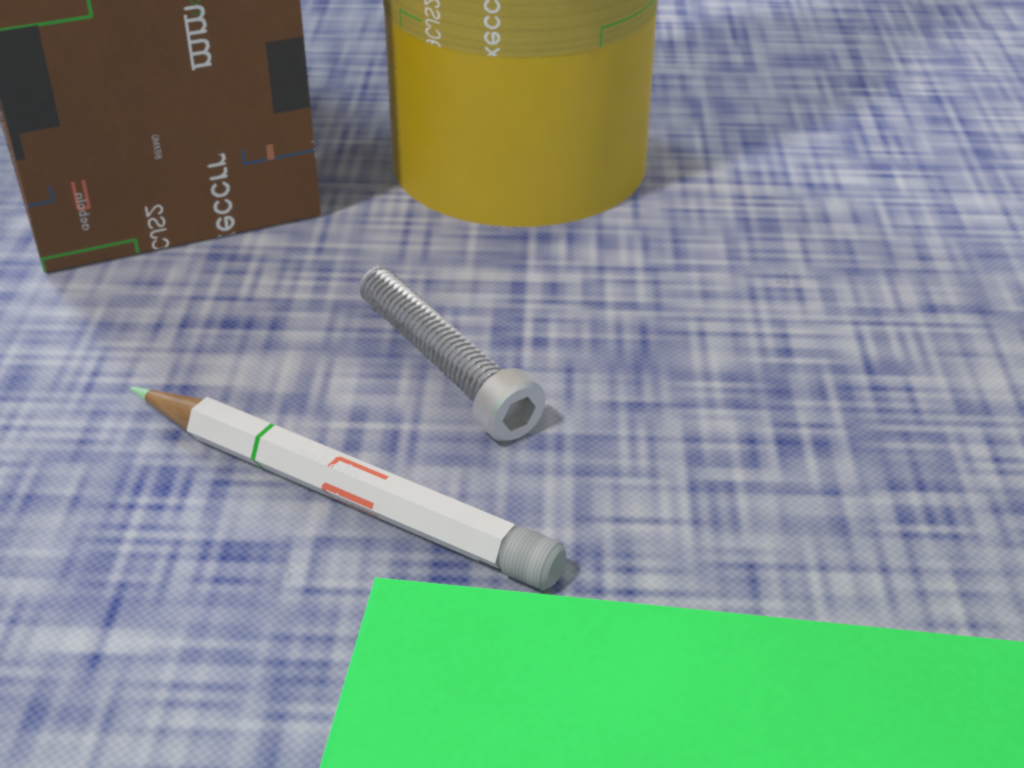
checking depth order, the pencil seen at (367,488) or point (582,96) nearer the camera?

the pencil seen at (367,488)

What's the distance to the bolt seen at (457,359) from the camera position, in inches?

9.7 inches

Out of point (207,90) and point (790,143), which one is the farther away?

point (790,143)

